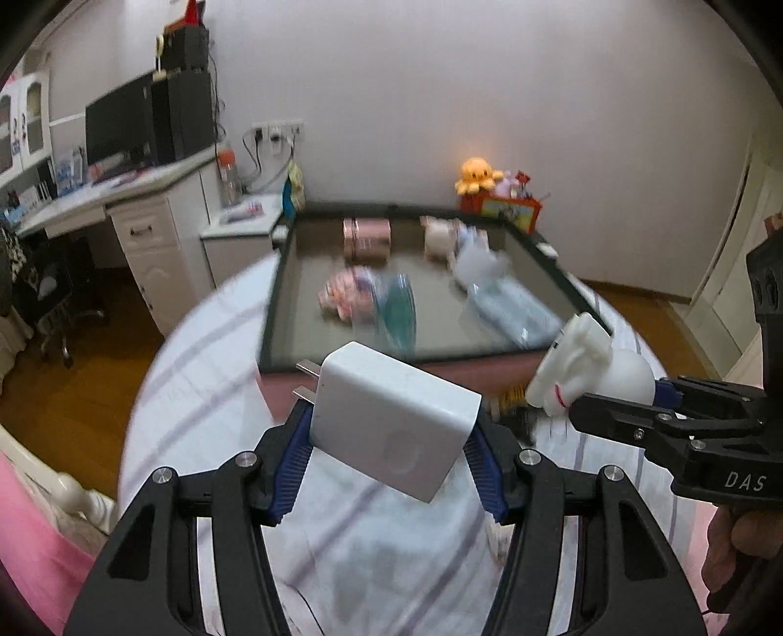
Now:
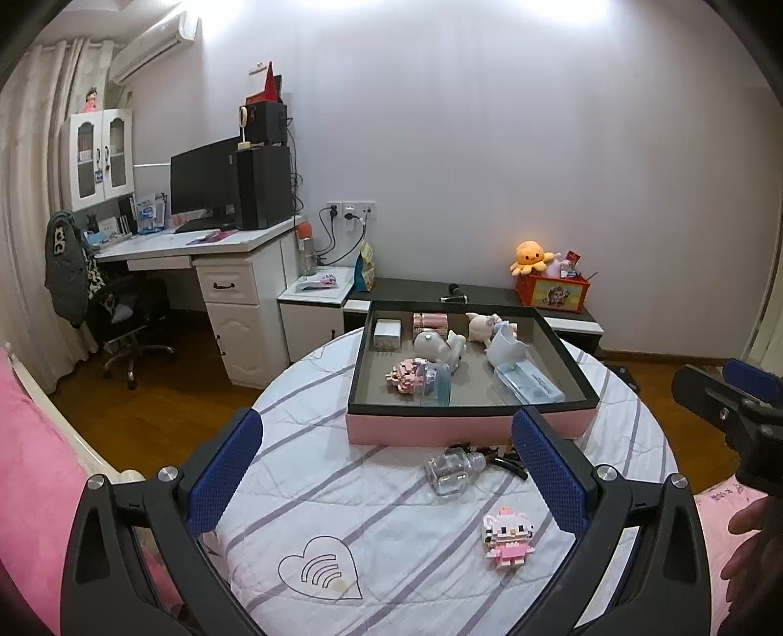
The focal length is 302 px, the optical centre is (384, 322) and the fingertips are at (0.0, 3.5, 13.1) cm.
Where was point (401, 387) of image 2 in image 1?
[342, 311]
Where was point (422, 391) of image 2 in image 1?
[373, 317]
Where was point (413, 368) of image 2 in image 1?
[355, 284]
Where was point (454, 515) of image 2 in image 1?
[445, 519]
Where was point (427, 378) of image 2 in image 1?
[378, 299]
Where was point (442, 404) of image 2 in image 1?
[403, 344]
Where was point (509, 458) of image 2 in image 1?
[508, 419]
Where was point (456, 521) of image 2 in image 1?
[450, 528]
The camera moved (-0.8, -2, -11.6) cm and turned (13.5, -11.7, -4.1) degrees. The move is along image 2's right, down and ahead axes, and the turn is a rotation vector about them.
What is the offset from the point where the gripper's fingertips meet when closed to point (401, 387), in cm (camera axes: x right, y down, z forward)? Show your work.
Match in image 1: (342, 311)
Lens distortion: small
With the camera's turn undone = (342, 311) rotated by (-13.5, 11.7, 4.1) degrees = (402, 382)
Shift in y = 382 − 387 = -5 px, too small to triangulate
Depth by eye ≈ 36.7 cm
Right of the camera ≈ 2.0 cm
Down from the camera ≈ 8.1 cm
From the fingertips = (right, down, depth) − fingertips = (2.0, 8.1, 36.7) − (0.0, 3.5, 13.1) = (2.0, 4.6, 23.6) cm
Between the fingers? no
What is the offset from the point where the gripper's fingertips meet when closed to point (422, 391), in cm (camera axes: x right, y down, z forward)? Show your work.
Match in image 1: (373, 317)
Lens distortion: too large to triangulate
Depth by eye ≈ 34.7 cm
Right of the camera ≈ 4.4 cm
Down from the camera ≈ 8.1 cm
From the fingertips = (right, down, depth) − fingertips = (4.4, 8.1, 34.7) − (0.0, 3.5, 13.1) = (4.4, 4.6, 21.6) cm
Between the fingers? no
